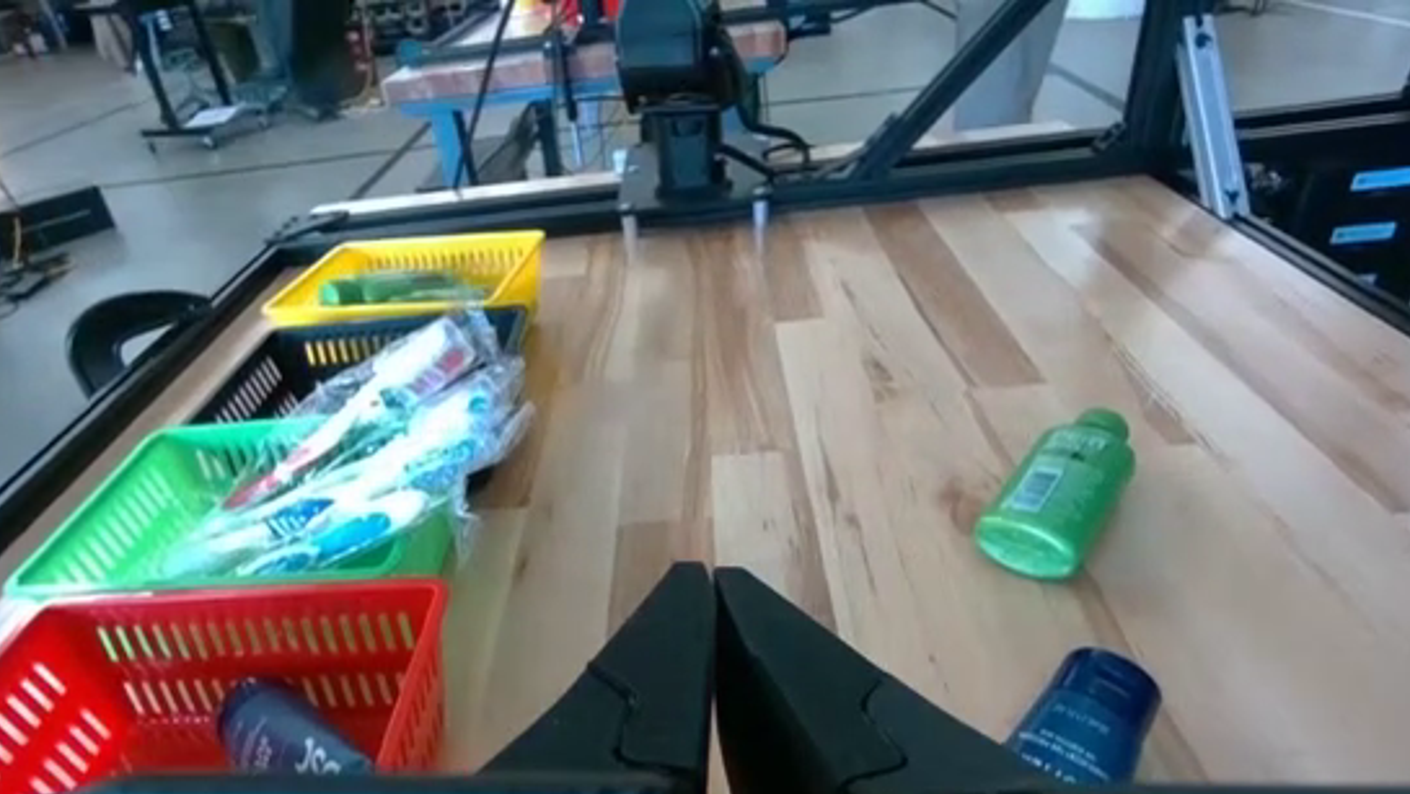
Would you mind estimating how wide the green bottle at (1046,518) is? 0.037 m
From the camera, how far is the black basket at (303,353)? 0.482 m
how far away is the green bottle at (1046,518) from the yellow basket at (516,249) 0.378 m
